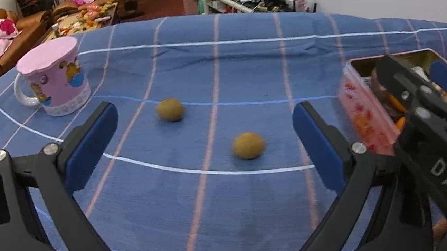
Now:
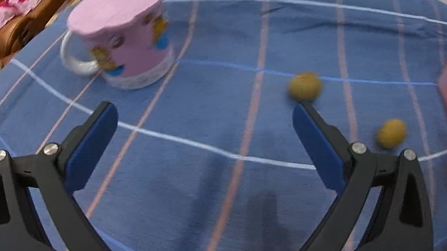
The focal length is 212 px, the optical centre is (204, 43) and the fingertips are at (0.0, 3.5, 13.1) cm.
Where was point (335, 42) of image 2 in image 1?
[212, 73]
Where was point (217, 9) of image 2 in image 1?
[122, 56]
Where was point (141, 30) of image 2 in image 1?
[58, 72]
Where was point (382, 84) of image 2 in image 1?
[257, 104]
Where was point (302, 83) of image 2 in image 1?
[164, 107]
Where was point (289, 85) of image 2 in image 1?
[158, 109]
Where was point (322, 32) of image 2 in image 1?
[200, 66]
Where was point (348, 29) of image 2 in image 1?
[226, 60]
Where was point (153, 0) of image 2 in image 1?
[65, 51]
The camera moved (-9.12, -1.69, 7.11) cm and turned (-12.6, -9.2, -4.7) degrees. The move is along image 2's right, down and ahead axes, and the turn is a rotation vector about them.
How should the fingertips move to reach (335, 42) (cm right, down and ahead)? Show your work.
Match in image 1: (212, 73)
Lens distortion: too large to triangulate
Estimated depth ≈ 20.1 cm
Right of the camera ≈ 14.5 cm
Down from the camera ≈ -0.1 cm
From the fingertips = (right, down, depth) − fingertips = (14.5, -0.1, 20.1) − (0.0, 3.5, 13.1) = (14.5, -3.6, 7.0) cm
Between the fingers? no
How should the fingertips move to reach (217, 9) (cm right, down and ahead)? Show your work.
Match in image 1: (122, 56)
Lens distortion: too large to triangulate
Estimated depth ≈ 25.7 cm
Right of the camera = (x − centre x) × depth ÷ focal length = (217 − 204) × 25.7 ÷ 212 = 1.6 cm
Down from the camera = (y − centre y) × depth ÷ focal length = (9 − 43) × 25.7 ÷ 212 = -4.1 cm
From the fingertips = (right, down, depth) − fingertips = (1.6, -4.1, 25.7) − (0.0, 3.5, 13.1) = (1.6, -7.6, 12.6) cm
Between the fingers? no
